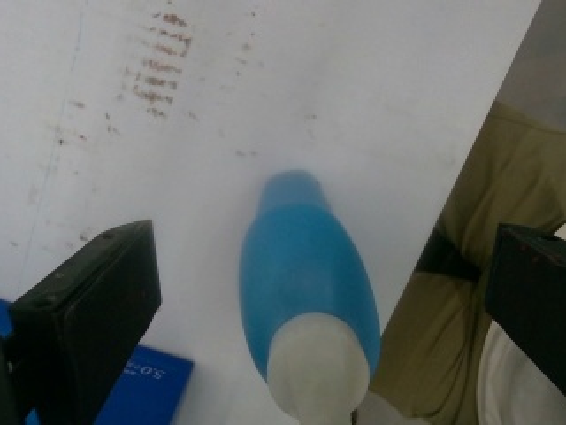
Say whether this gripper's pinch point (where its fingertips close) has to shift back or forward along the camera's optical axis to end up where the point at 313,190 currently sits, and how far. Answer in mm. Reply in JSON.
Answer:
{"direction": "forward", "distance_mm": 159}

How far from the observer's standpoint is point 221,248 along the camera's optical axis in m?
0.312

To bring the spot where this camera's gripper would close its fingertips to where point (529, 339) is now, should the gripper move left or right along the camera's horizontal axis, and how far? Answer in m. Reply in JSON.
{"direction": "right", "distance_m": 0.044}

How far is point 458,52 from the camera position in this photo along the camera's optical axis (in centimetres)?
28.1

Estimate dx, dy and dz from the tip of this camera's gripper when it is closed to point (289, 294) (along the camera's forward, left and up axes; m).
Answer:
(0.018, 0.008, -0.021)

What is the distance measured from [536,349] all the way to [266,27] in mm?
266

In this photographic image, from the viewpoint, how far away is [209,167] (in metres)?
0.299

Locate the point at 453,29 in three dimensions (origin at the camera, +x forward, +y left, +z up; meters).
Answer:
(0.279, -0.125, 0.134)

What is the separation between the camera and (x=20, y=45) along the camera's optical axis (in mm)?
282

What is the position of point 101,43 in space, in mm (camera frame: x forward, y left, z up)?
(281, 133, 124)

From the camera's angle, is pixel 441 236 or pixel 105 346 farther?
pixel 441 236

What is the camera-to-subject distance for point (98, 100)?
289mm

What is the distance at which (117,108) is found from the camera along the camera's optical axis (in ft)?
0.952

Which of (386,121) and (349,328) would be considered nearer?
(349,328)

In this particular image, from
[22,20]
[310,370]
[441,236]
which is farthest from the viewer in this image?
[441,236]

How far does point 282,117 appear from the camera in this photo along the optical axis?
29.2 centimetres

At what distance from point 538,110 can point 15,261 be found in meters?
1.091

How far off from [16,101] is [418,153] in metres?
0.309

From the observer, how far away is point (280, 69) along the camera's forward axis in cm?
28.5

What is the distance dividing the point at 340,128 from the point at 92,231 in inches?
8.38

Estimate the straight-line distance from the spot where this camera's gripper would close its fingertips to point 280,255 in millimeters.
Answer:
31

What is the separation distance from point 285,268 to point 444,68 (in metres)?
0.227

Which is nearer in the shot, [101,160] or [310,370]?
[310,370]

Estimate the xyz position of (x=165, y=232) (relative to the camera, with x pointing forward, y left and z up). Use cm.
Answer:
(30.9, 9.5, -1.6)

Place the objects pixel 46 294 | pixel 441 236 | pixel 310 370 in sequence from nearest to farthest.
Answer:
pixel 46 294
pixel 310 370
pixel 441 236

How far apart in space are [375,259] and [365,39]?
0.169 metres

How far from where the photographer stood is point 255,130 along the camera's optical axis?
0.963 feet
